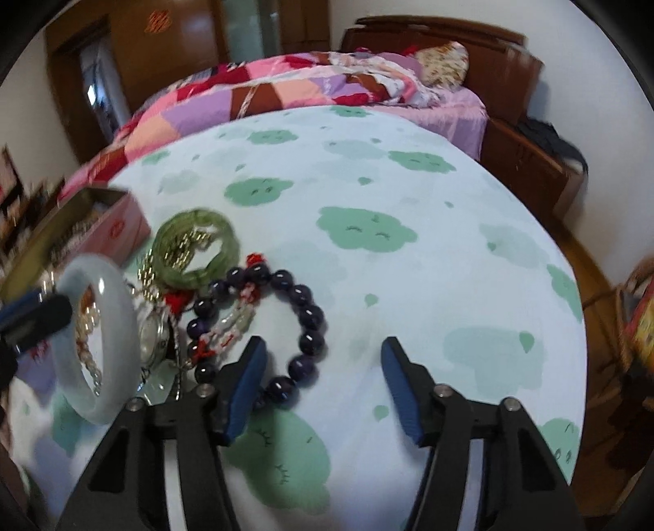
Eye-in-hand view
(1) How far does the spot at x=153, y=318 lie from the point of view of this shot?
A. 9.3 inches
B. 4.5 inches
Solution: B.
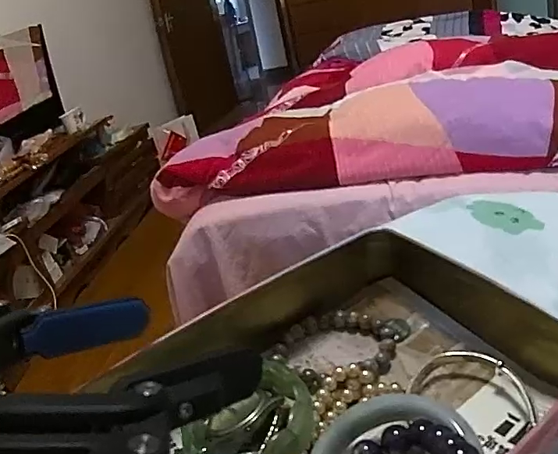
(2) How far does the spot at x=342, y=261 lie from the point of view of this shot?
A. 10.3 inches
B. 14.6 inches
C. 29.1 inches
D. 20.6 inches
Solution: A.
